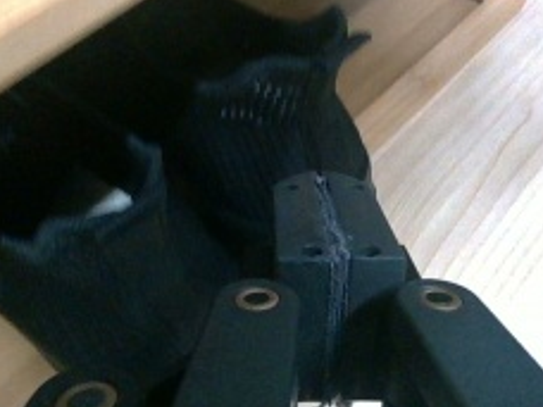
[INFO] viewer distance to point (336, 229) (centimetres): 8.4
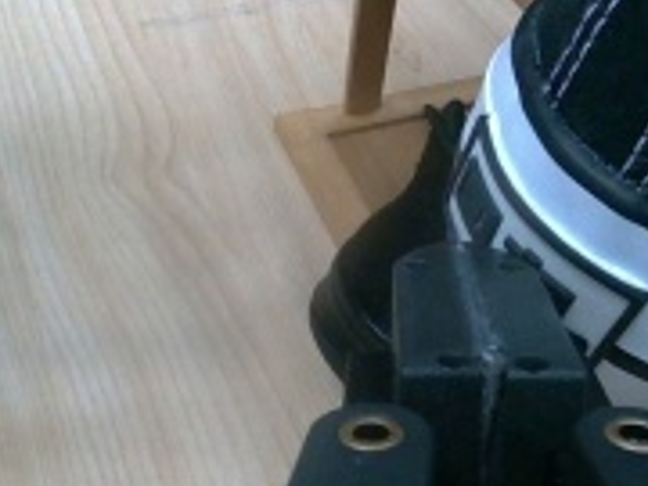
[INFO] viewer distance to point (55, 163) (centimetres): 39.3
